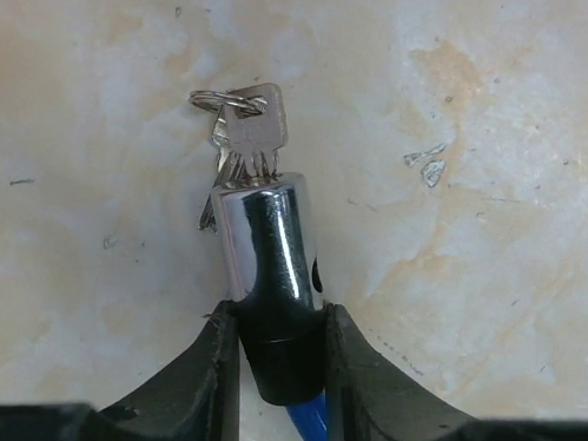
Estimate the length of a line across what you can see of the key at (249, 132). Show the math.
Actual span ≈ 1.5 cm
Endpoints: (227, 137), (285, 126)
Span in the image = √((285 - 227)² + (137 - 126)²) = 59 px
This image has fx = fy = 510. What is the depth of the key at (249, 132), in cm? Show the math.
Depth = focal length · actual span / span in the image = 510 · 1.5 / 59 = 13.0 cm
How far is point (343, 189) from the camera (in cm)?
14.6
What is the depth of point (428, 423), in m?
0.068
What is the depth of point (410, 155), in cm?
14.4
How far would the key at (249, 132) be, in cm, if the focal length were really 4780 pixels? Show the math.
Depth = focal length · actual span / span in the image = 4780 · 1.5 / 59 = 121.5 cm
